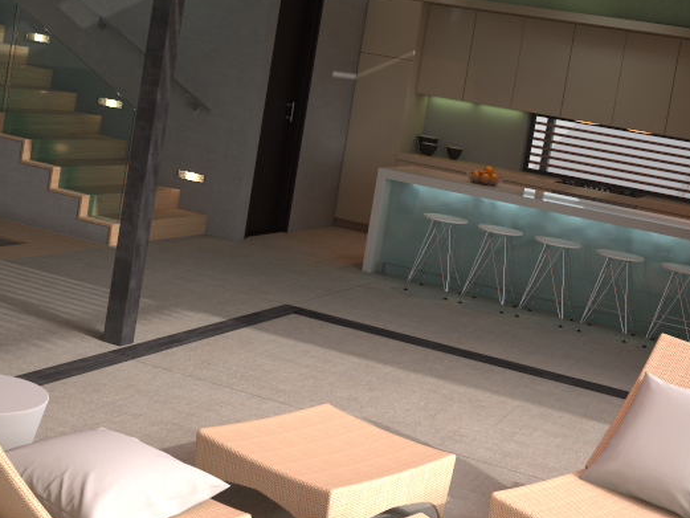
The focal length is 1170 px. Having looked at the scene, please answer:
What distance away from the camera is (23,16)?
9742mm

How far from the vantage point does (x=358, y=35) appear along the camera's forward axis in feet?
39.4

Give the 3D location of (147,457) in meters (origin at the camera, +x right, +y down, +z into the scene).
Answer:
(-0.62, 0.62, 3.84)

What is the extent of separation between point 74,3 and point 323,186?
3.05 m

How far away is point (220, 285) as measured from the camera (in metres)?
8.62

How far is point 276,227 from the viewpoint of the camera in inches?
453

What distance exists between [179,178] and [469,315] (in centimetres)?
330

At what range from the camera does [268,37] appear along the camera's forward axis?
33.9 feet

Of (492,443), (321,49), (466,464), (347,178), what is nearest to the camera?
(466,464)

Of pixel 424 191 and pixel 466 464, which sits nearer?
pixel 466 464

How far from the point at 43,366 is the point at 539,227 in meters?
4.75

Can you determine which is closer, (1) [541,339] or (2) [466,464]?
(2) [466,464]

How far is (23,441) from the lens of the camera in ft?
14.1

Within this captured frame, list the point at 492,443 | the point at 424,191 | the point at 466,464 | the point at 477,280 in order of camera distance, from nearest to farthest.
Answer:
the point at 466,464
the point at 492,443
the point at 477,280
the point at 424,191

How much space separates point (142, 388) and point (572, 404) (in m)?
2.54

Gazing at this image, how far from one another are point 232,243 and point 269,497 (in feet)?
20.3

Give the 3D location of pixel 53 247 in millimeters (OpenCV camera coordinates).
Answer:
(-2212, -101, 9061)

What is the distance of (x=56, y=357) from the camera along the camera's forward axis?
6245 millimetres

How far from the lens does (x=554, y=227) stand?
9508 millimetres

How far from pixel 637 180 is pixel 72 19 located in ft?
19.1

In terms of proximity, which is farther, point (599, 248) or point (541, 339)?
point (599, 248)

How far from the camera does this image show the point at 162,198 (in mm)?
10549

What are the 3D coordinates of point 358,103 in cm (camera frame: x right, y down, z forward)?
(14, -162, 1219)
